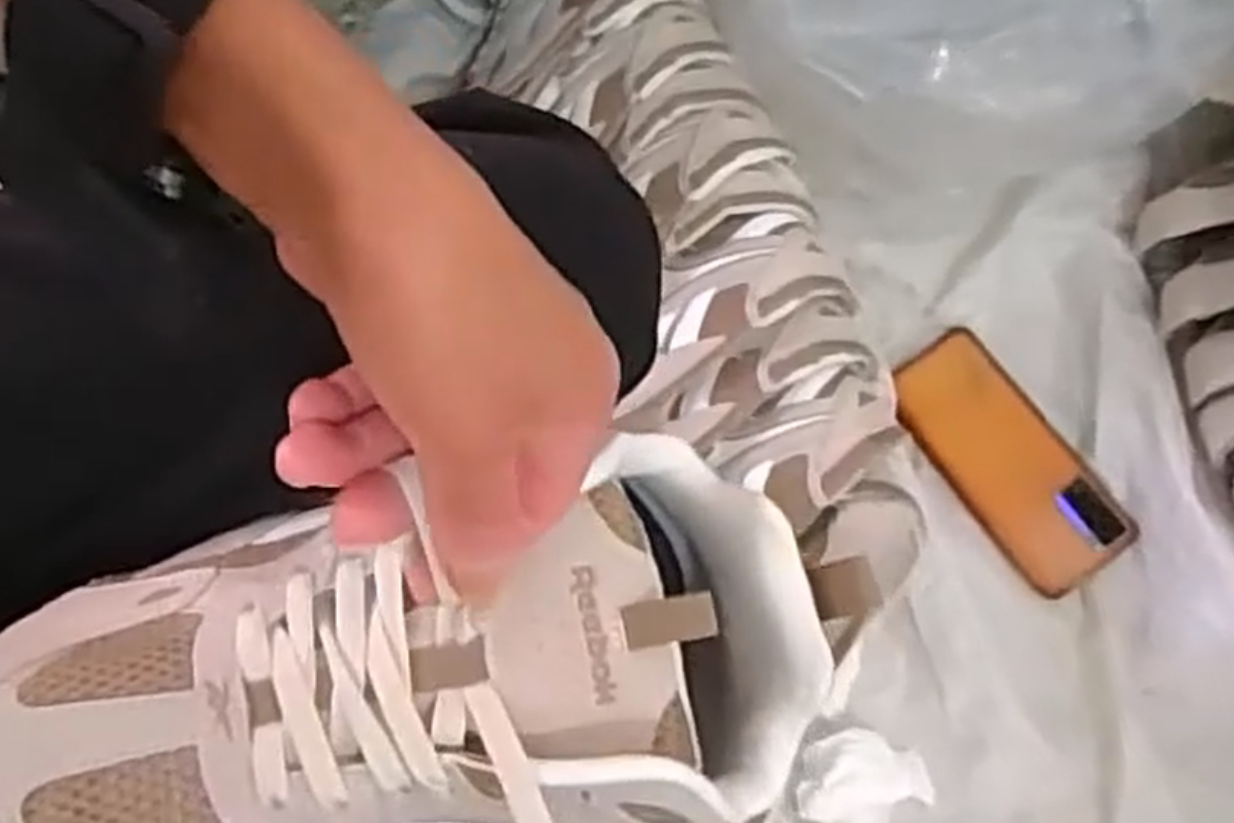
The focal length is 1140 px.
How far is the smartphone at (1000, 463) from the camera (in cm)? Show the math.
Edges: (921, 349), (1097, 573)
Real size parallel to the image plane ~ 18.4 cm
Apparent size = sqrt((1097 - 921)**2 + (573 - 349)**2) = 285 px
Depth = focal length * real size / apparent size = 1140 * 18.4 / 285 = 73.6 cm
